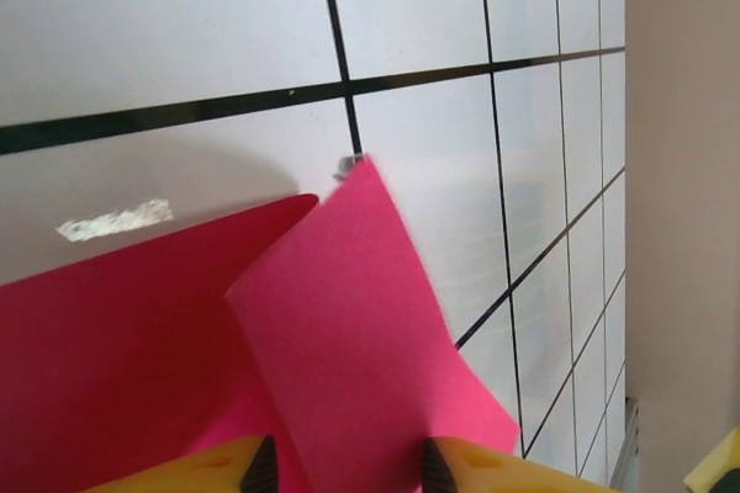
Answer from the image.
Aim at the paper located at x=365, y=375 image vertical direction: Up
